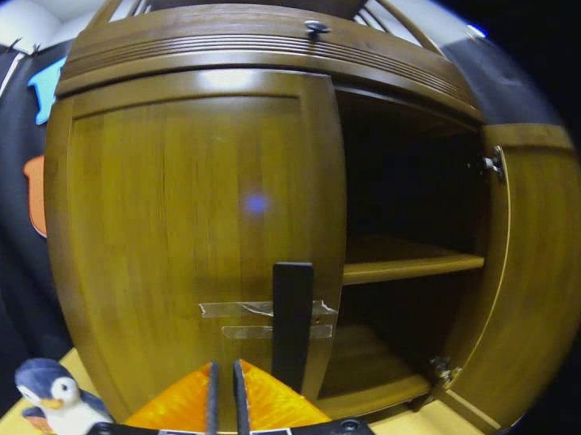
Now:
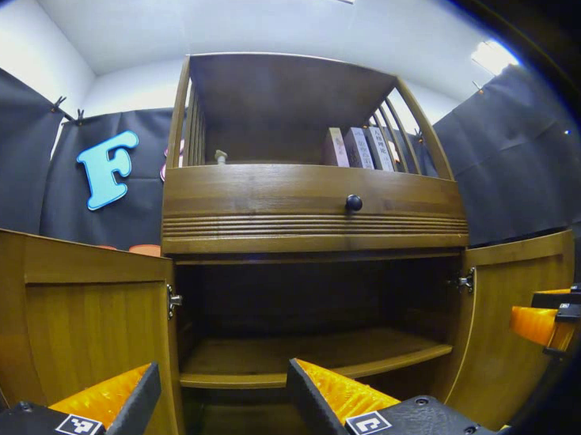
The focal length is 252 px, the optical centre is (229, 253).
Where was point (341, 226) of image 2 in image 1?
[305, 48]
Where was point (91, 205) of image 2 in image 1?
[39, 119]
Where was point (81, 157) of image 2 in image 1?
[33, 80]
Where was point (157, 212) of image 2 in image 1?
hidden
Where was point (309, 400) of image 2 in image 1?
on the gripper
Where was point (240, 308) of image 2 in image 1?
hidden
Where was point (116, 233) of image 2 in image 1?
hidden
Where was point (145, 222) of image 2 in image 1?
hidden
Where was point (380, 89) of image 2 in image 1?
out of view
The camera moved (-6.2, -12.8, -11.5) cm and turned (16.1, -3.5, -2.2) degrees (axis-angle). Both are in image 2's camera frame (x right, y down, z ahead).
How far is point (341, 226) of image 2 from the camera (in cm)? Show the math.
In image 1: (305, 48)
Lens distortion: too large to triangulate
Depth by eye ≈ 32.2 cm
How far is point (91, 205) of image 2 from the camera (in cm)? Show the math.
In image 1: (39, 119)
Lens distortion: too large to triangulate
Depth by eye ≈ 78.8 cm
